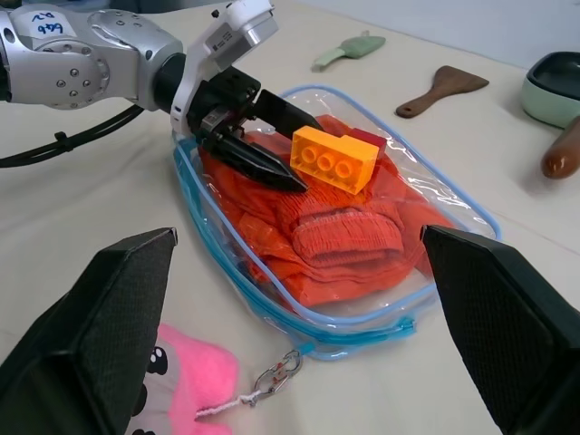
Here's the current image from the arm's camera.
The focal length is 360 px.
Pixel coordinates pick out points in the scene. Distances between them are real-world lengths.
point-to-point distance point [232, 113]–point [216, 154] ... 0.03 metres
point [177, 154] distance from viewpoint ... 0.31 metres
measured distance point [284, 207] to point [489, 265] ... 0.19 metres
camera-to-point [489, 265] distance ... 0.07 metres
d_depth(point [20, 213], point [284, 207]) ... 0.07 metres
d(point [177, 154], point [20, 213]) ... 0.16 metres
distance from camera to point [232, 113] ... 0.26 metres
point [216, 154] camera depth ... 0.26 metres
